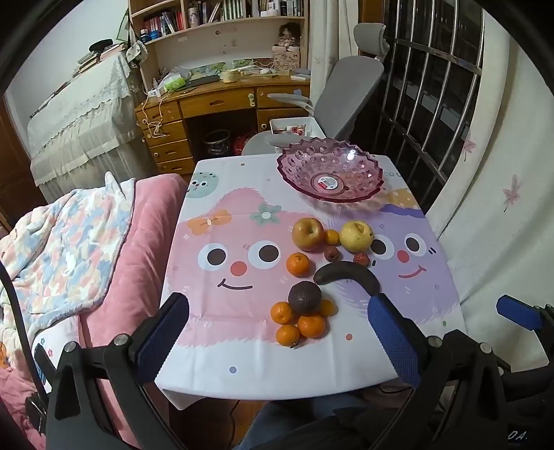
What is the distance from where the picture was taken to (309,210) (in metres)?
0.504

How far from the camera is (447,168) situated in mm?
486

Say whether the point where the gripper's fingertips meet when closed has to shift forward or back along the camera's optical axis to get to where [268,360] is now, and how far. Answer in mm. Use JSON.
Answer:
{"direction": "forward", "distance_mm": 186}

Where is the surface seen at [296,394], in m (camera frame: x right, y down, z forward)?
(0.034, 0.263, 0.279)

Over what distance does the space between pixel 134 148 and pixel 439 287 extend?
1.786 m

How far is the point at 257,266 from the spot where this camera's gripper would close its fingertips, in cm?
29.7

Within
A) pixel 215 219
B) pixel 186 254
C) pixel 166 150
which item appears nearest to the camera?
pixel 186 254

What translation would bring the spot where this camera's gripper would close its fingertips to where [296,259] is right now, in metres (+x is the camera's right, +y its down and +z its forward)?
(0.038, 0.010, 0.259)

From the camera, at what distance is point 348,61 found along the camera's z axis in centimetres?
69.4

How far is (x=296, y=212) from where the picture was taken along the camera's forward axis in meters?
0.502

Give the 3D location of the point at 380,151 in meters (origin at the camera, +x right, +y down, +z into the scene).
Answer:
(0.512, -0.410, 0.899)

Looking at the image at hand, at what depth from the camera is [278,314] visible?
335mm

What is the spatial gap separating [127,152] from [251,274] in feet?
4.643

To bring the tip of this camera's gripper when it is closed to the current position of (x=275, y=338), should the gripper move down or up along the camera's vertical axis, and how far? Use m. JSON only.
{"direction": "down", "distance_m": 0.144}

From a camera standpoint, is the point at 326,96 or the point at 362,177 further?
the point at 326,96

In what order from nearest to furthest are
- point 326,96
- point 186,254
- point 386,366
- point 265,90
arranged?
1. point 386,366
2. point 186,254
3. point 326,96
4. point 265,90

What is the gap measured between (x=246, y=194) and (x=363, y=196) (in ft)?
0.954

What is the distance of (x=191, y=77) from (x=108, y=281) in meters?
1.609

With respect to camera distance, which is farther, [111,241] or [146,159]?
[146,159]

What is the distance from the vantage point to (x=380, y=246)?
438mm

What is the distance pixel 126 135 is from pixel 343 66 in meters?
1.407

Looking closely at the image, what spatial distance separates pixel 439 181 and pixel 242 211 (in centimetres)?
62.0

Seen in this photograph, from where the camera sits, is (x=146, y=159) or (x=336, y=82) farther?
(x=146, y=159)

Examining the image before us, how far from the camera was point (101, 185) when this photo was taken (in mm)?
1278

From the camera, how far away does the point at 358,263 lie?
0.399 metres

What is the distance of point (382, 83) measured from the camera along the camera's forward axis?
0.713 meters

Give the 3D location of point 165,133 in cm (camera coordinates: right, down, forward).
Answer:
(-75.4, -68.9, 119.7)
